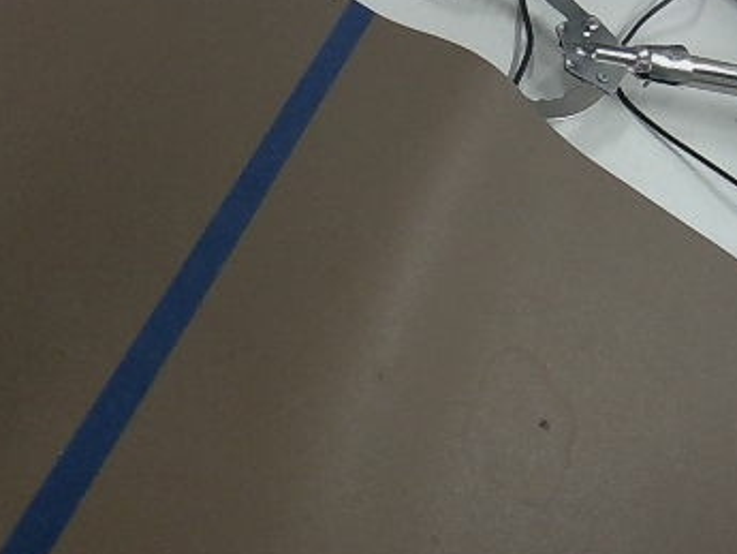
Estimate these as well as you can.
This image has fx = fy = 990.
farther from lens, point (327, 13) or point (518, 28): Point (518, 28).
depth reading for point (413, 364): 12.3 inches.
point (246, 5) vs point (80, 377) depth delta: 2.9 inches.
distance from camera to point (481, 112): 14.5 inches.
point (605, 416) camera range: 13.2 inches.
